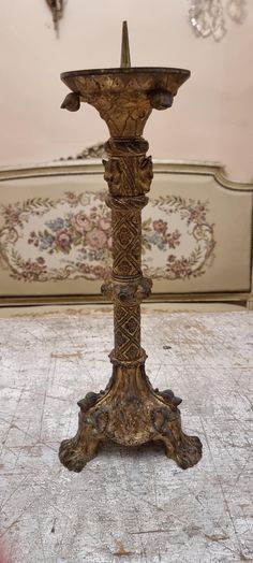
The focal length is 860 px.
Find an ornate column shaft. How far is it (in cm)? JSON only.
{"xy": [128, 241], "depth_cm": 85.8}
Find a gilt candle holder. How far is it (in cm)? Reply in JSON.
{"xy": [127, 284], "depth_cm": 86.5}
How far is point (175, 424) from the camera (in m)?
0.897
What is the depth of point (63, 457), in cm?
89.4
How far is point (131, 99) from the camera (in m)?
0.785
